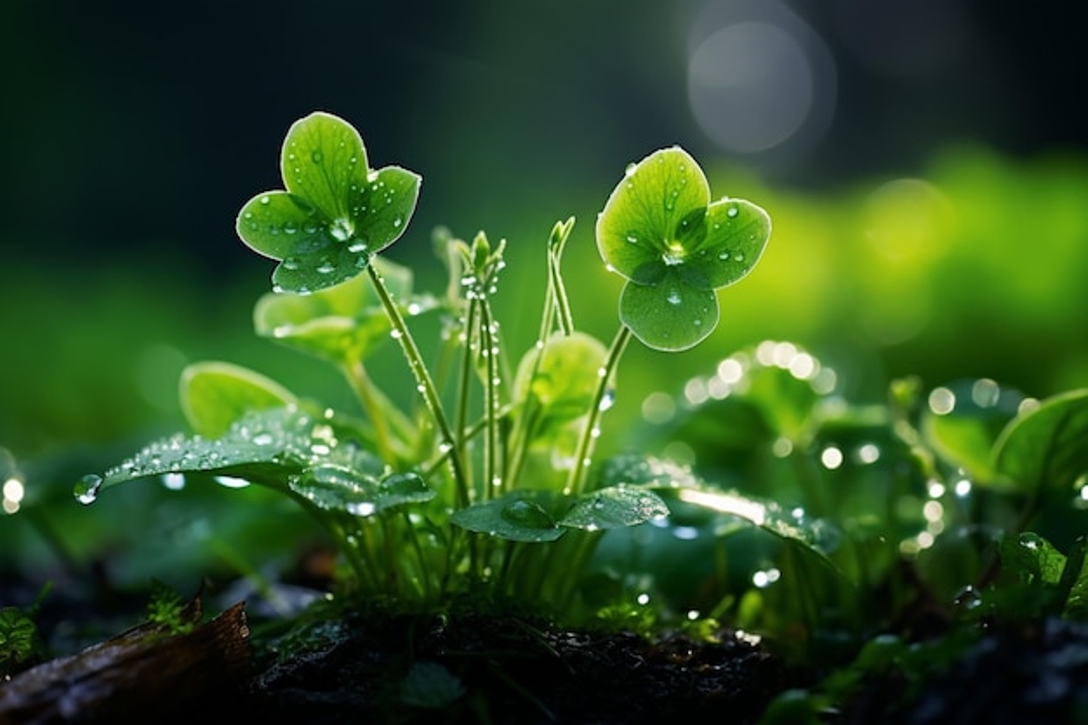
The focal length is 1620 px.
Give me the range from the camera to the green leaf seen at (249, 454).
Its depth is about 14.7 cm.
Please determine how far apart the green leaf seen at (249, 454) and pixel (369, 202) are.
2.6 cm or so.
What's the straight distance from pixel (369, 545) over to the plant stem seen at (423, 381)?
Best guess: 2.1 cm.
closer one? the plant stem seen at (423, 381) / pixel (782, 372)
The plant stem seen at (423, 381).
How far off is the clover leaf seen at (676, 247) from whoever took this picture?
Close to 15.4 cm.
